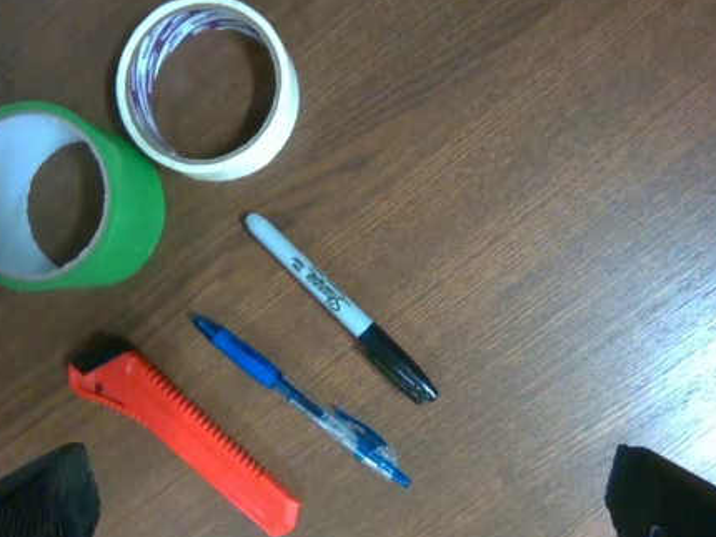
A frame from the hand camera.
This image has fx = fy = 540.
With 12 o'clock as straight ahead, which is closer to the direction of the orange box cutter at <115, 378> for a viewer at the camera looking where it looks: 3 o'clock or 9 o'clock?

9 o'clock

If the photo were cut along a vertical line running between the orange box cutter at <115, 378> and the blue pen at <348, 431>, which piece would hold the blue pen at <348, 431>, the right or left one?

right

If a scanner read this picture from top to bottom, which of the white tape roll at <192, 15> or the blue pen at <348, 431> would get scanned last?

the blue pen

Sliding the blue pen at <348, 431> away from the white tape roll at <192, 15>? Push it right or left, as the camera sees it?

right

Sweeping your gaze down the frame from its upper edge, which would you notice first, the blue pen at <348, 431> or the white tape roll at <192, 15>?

the white tape roll

